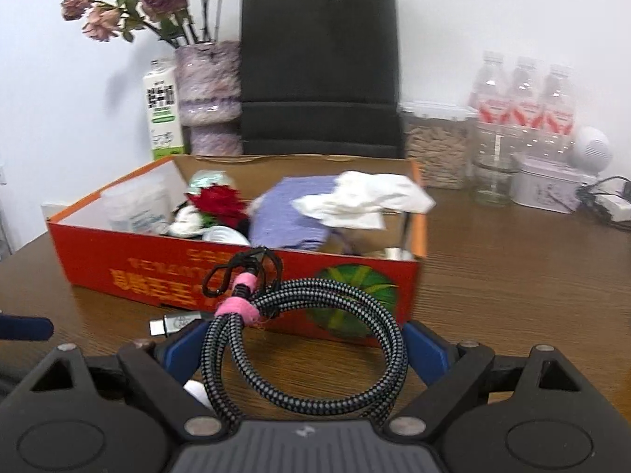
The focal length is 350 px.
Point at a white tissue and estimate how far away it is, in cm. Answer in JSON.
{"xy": [359, 197], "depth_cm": 25.2}
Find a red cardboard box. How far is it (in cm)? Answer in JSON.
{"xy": [159, 270], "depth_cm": 23.9}
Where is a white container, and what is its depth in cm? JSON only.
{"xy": [138, 203], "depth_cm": 29.2}
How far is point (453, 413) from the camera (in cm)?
6.2
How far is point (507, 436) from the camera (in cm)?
4.7
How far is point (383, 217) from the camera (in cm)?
26.3
